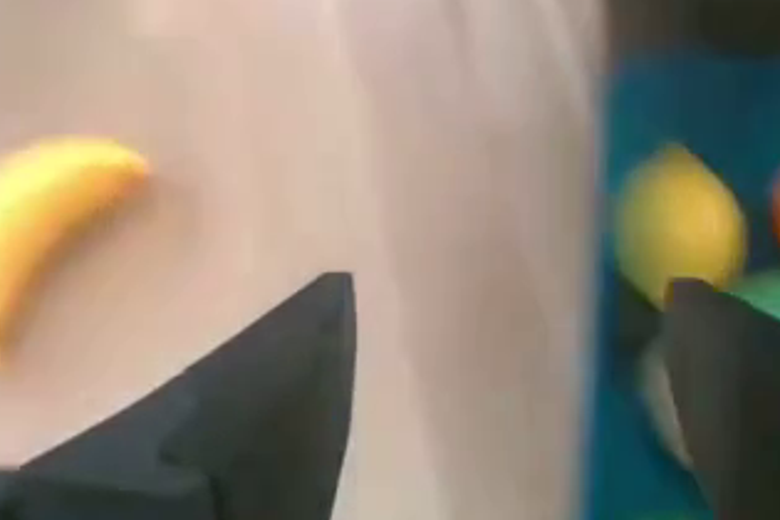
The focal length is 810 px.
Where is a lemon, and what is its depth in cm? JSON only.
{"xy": [679, 216], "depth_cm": 25.6}
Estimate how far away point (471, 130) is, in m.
0.328
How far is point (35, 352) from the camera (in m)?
0.288
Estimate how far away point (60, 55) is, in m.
0.360
